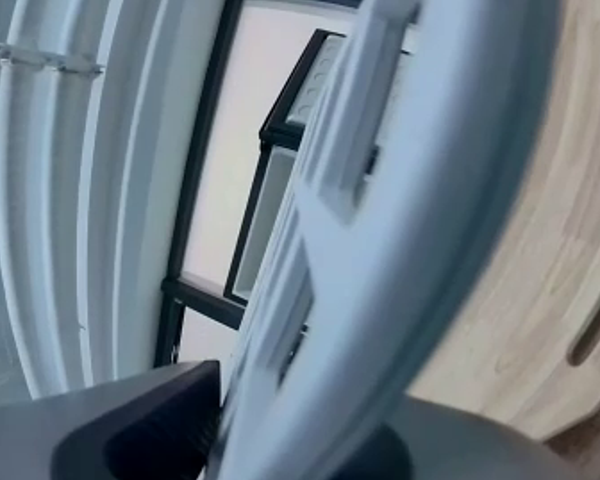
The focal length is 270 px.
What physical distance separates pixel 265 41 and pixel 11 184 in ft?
3.898

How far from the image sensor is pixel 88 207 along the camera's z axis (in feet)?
3.115

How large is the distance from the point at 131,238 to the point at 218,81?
34.35 inches

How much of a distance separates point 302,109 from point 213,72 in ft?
2.971

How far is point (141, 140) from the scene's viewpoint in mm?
954

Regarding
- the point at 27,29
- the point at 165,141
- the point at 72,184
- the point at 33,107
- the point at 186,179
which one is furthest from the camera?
the point at 186,179

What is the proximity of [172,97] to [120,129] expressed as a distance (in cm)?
28.6

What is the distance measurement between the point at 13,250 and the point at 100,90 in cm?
70.7

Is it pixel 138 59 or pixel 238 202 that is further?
pixel 238 202

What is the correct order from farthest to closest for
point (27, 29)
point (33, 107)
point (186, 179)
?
point (186, 179), point (33, 107), point (27, 29)

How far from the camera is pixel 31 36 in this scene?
1.357ft

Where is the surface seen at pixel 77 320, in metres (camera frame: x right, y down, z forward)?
(-1.085, 0.420, 1.027)

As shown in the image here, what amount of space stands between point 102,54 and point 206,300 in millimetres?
1297

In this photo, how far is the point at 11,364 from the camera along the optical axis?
1561 mm

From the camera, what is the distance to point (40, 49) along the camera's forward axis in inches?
18.19

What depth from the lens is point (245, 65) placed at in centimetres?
110.9

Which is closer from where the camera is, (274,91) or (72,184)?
(72,184)

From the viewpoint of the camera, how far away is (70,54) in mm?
570

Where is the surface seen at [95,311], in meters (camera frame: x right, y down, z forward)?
(-1.108, 0.412, 1.190)

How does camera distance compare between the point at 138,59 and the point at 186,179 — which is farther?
the point at 186,179

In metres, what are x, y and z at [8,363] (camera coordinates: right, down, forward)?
(-2.695, 1.247, 1.505)

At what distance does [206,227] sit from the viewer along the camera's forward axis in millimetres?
1381

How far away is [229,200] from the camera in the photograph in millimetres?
1316
